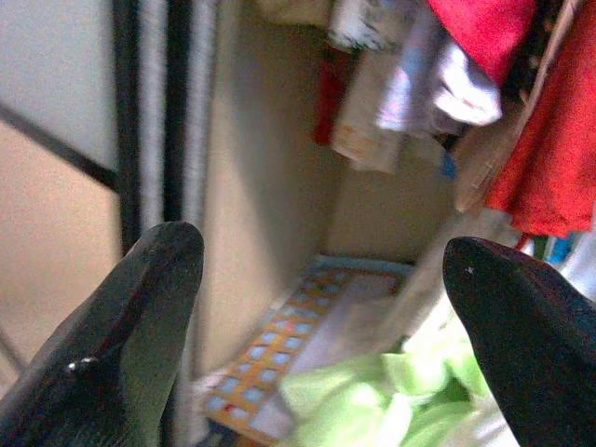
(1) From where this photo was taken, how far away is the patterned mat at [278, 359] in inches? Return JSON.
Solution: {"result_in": 24}
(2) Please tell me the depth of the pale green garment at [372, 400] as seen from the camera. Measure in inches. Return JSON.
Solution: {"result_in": 14}
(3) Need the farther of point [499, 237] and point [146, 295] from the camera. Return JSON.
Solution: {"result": "point [499, 237]"}
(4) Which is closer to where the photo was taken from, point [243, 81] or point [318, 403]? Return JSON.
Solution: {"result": "point [318, 403]"}
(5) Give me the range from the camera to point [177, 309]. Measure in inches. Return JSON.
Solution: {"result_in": 3}
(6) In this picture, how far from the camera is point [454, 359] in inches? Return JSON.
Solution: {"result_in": 12}
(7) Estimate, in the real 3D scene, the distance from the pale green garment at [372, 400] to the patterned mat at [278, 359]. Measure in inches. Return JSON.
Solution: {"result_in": 10}
